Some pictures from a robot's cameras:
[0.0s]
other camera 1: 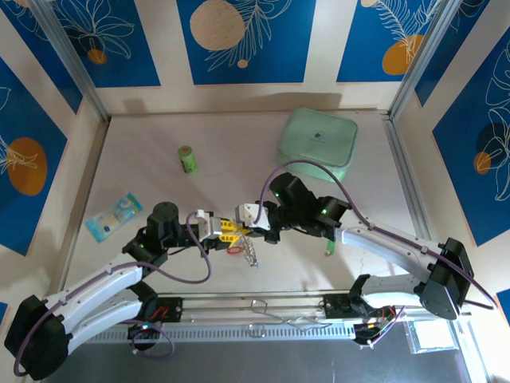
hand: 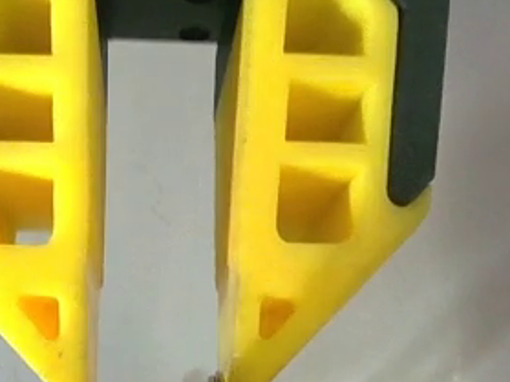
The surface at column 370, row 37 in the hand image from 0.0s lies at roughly 10 centimeters from the camera.
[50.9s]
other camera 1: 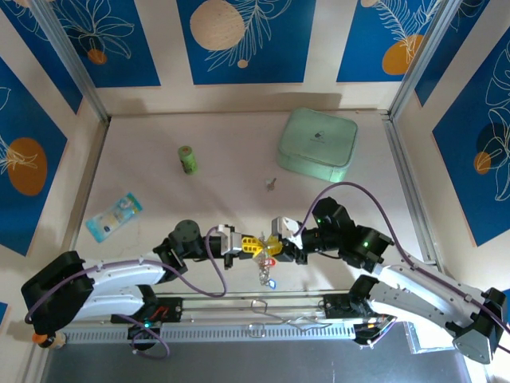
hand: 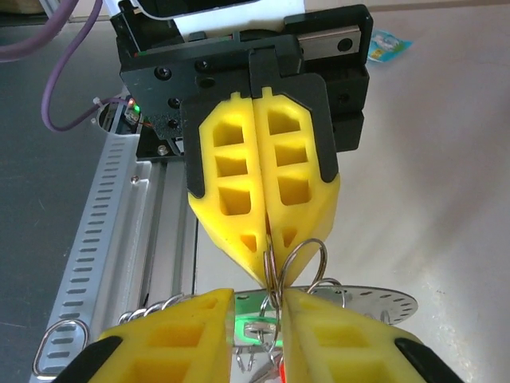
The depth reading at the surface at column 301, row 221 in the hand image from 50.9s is 10 centimeters.
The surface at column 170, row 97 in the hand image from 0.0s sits 36 centimeters from the camera.
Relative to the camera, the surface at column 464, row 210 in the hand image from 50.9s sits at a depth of 33 centimeters.
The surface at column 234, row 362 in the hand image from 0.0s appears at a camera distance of 9 centimeters.
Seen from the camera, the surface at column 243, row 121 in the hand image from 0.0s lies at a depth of 9 centimeters.
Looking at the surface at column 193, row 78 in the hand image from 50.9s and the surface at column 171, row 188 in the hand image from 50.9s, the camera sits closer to the surface at column 193, row 78 in the hand image from 50.9s.
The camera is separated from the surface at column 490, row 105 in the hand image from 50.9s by 43 centimeters.
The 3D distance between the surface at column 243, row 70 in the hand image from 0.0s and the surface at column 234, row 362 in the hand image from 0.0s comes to 4 centimeters.
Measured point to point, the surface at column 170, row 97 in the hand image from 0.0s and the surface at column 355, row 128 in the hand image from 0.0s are 27 centimeters apart.
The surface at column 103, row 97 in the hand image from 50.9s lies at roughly 47 centimeters from the camera.
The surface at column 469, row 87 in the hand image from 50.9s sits 46 centimeters from the camera.
